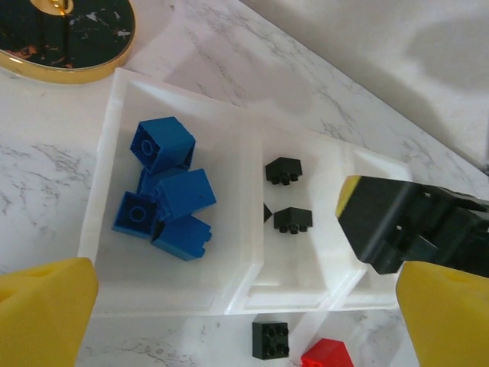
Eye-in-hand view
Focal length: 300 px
The blue legos @ (164,191) is located 6 in from the end effector's fingertips.
